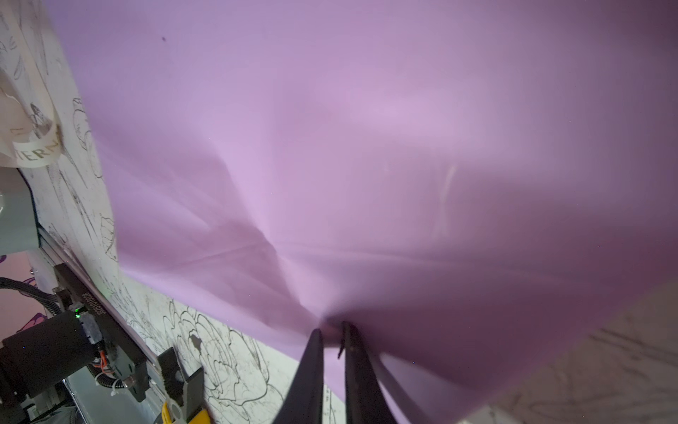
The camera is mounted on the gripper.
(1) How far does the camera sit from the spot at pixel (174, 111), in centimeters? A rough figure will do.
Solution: 8 cm
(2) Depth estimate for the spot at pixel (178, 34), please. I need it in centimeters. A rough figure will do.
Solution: 8 cm
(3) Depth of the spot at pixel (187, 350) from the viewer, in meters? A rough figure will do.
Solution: 0.19 m
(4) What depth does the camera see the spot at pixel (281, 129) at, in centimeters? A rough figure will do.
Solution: 7 cm
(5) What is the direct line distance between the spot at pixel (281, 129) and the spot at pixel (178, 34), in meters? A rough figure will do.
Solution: 0.05 m
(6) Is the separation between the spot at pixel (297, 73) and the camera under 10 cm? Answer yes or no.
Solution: yes
